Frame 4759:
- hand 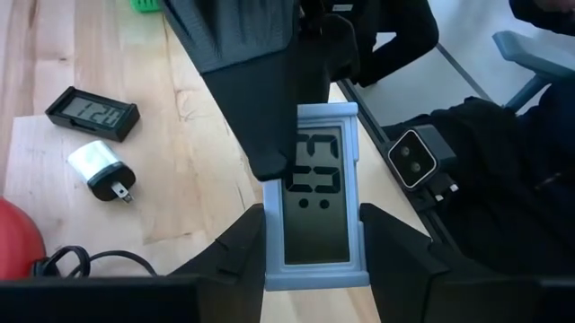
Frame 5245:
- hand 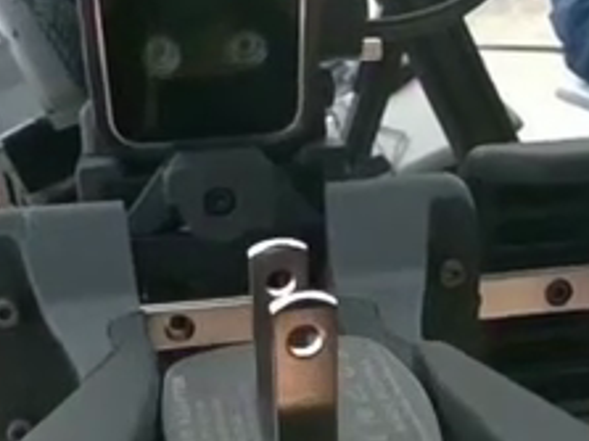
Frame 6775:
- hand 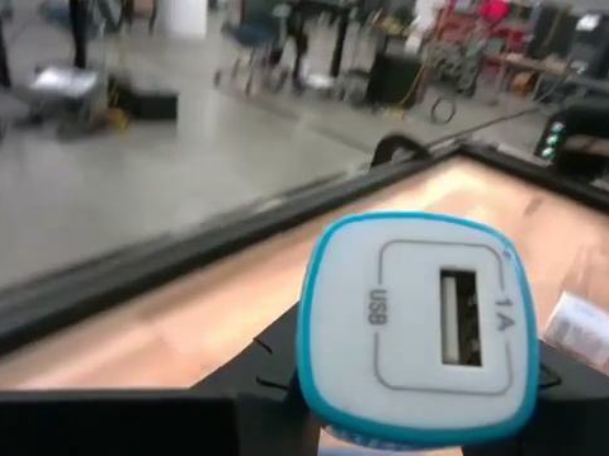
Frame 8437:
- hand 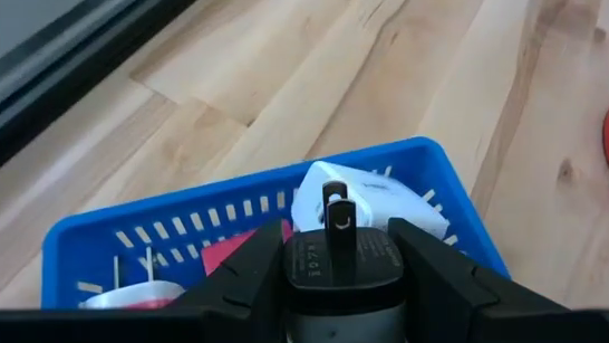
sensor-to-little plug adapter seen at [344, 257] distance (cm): 8.5
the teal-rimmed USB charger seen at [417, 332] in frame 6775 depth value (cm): 6.2
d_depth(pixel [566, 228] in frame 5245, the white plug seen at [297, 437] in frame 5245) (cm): 9.9
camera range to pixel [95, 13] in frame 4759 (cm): 33.6
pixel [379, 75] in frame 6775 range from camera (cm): 396.2
